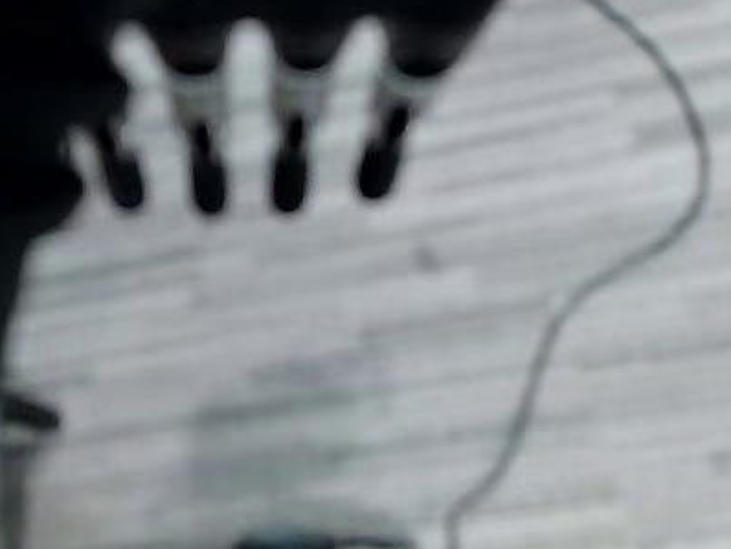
Input: How do the point at <537, 166> and the point at <500, 529> compare, which is closer to the camera?
Output: the point at <500, 529>
Input: If you measured straight from the point at <210, 204> to the point at <500, 529> with a ruler, what would you get?
Output: 50.3 centimeters
Input: what depth is the point at <248, 118> at
Output: 76.7 centimeters
Input: Which sits closer to the camera, the point at <248, 419> or the point at <384, 155>, in this frame?
Output: the point at <384, 155>
Input: Depth of the point at <210, 204> from the viewer?
Output: 17.6 centimeters
Input: What is the direct line distance between the point at <248, 118> and the point at <630, 498>?
Output: 60.6 centimeters
